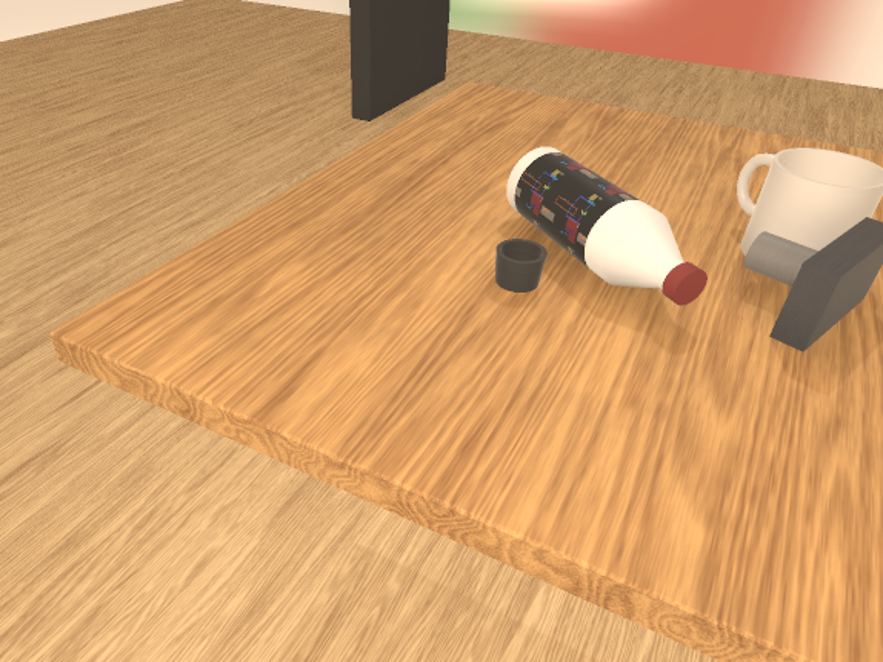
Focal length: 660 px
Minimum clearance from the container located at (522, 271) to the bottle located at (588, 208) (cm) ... 2.8
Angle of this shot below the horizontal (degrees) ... 35
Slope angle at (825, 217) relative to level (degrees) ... 90
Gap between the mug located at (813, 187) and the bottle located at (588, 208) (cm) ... 10.0
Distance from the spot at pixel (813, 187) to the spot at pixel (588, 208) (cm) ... 17.7
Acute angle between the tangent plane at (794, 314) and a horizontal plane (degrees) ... 90
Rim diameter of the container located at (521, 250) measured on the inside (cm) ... 3.4
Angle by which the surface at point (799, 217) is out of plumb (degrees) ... 0
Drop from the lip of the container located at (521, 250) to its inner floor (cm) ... 2.7
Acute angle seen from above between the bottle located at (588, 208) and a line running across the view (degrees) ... 64
